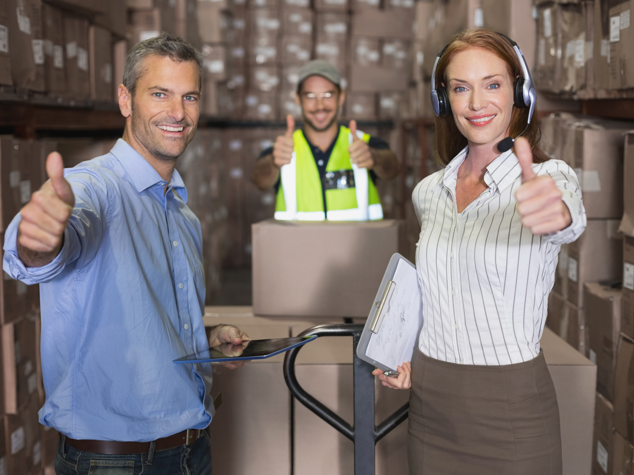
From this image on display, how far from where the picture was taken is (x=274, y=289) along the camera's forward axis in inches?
96.3

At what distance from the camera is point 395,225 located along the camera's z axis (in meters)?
2.37

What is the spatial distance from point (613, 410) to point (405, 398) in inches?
39.7

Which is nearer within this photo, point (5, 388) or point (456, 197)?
point (456, 197)

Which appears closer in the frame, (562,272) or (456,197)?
(456,197)

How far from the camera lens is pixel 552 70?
3022mm

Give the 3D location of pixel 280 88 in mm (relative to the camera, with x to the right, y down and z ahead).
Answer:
(-396, -1615, 6787)

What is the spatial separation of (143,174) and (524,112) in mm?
928

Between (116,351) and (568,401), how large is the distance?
1326mm

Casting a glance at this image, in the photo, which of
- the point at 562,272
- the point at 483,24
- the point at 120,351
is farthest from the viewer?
the point at 483,24

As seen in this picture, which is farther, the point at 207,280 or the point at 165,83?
the point at 207,280

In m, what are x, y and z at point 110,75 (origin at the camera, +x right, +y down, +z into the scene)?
(-1.18, -0.92, 3.58)

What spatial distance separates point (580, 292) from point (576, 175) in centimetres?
149

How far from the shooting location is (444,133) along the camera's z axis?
5.48 feet

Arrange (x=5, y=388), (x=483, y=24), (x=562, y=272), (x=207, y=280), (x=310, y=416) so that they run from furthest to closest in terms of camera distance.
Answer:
1. (x=207, y=280)
2. (x=483, y=24)
3. (x=562, y=272)
4. (x=5, y=388)
5. (x=310, y=416)

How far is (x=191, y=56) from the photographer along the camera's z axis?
5.09 feet

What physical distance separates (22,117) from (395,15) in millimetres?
4648

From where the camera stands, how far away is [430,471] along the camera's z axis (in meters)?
1.44

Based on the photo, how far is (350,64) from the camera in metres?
6.44

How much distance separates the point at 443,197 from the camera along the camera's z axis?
5.04 ft

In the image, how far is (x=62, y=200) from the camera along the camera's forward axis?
3.46 feet

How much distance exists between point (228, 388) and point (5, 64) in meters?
1.41

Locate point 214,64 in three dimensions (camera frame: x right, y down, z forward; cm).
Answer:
(-97, -166, 599)
